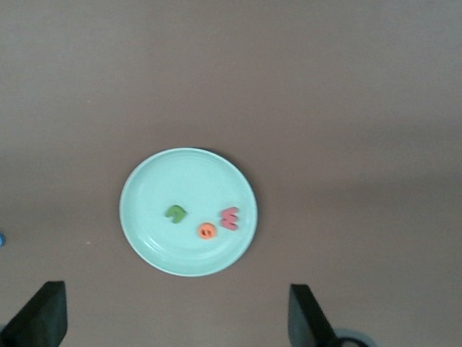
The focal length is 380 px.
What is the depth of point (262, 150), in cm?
54.4
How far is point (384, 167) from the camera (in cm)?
53.5
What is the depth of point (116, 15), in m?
0.517
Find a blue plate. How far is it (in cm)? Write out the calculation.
Location: (196, 181)
Opposite edges: (119, 212), (256, 212)
Apparent size = 256 − 119 = 137 px
True size ≈ 20.0 cm
Depth = focal length × true size / apparent size = 380 × 20.0 / 137 = 55.5 cm
